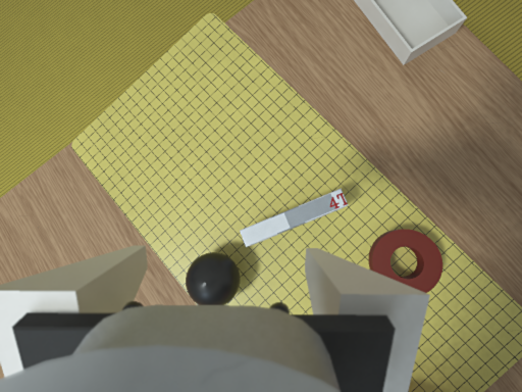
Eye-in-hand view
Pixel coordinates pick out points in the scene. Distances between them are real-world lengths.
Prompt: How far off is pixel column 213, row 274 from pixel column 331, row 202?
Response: 13.6 cm

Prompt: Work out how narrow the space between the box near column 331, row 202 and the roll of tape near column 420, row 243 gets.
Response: 4.8 cm

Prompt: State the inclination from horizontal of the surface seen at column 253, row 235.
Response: 1 deg

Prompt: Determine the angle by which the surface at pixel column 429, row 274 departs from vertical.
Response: 90 deg

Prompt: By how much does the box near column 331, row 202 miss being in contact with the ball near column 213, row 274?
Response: 2.2 cm

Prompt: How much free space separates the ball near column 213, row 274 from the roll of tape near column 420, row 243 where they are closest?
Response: 13.7 cm

